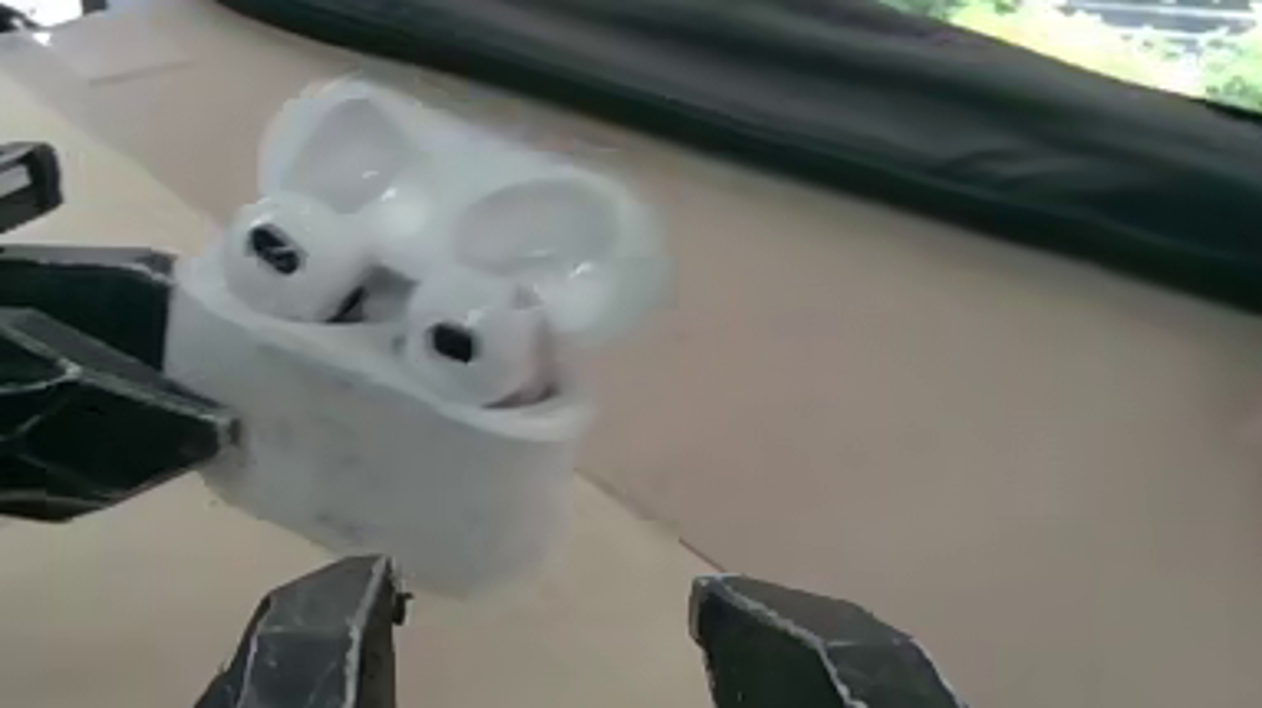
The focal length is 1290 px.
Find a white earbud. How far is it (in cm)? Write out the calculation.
Pixel: (294, 255)
Edges: (233, 227), (357, 289)
Apparent size = sqrt((357 - 233)^2 + (289 - 227)^2) = 139 px
True size: about 1.9 cm
Distance from the camera = focal length * true size / apparent size = 1290 * 1.9 / 139 = 17.6 cm
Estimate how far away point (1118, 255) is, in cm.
42.4
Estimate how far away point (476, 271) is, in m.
0.166
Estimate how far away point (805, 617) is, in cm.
8.5
